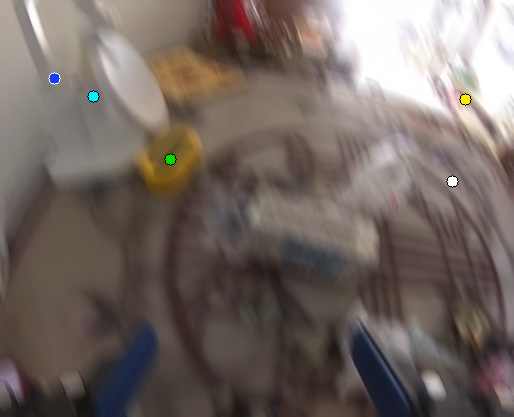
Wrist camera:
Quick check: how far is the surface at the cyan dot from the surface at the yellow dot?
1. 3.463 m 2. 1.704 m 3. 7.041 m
1.
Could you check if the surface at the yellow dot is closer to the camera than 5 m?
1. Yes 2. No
1.
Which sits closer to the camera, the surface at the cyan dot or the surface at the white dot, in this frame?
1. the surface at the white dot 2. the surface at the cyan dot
2.
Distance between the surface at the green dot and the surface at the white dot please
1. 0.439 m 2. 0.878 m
1.
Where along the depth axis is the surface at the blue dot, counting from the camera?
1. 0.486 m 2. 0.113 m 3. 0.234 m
3.
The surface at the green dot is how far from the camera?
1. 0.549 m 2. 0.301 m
2.
